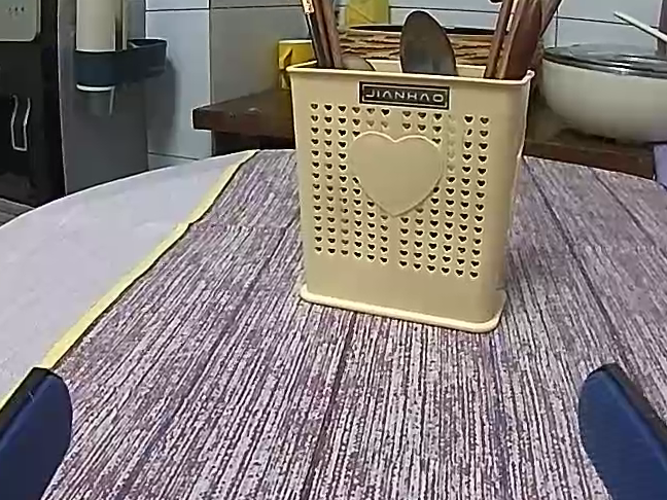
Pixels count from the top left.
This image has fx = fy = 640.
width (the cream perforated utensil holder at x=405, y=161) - 13.1 centimeters
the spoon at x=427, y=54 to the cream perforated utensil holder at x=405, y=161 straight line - 8.0 centimeters
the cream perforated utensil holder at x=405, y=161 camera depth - 36.5 centimeters
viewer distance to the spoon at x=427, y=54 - 39.7 centimeters
